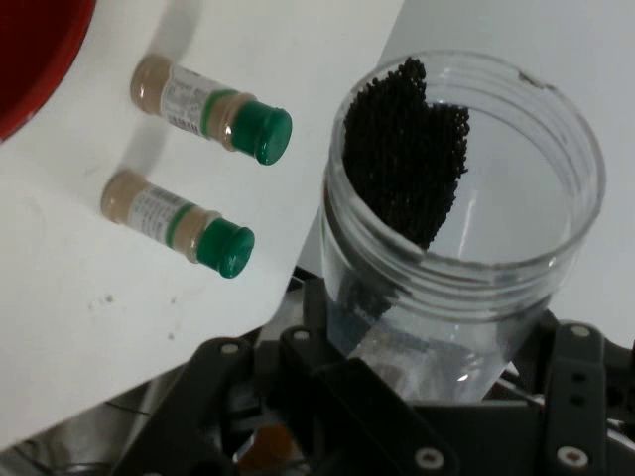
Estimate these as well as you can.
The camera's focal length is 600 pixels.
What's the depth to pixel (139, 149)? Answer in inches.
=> Depth: 16.4 in.
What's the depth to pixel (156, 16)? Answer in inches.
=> Depth: 14.8 in.
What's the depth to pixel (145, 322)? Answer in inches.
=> Depth: 20.7 in.
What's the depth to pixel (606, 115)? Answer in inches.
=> Depth: 29.9 in.
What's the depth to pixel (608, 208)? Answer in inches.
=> Depth: 31.7 in.
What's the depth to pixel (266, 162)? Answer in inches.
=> Depth: 14.5 in.
